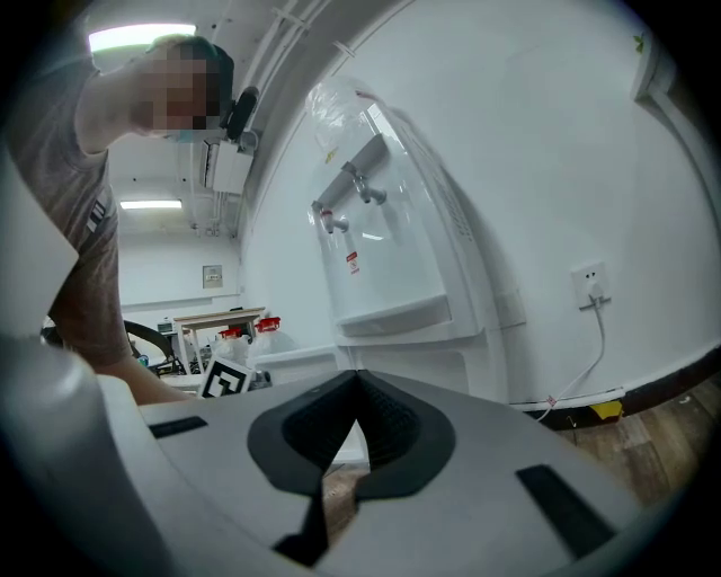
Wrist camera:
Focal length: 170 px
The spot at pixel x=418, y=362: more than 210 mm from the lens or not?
yes

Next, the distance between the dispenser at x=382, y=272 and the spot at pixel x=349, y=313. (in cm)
12.1

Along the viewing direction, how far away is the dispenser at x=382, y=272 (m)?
0.300

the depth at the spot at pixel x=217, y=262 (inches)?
136.4

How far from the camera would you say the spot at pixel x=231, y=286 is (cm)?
357.6

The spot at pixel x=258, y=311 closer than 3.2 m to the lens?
yes

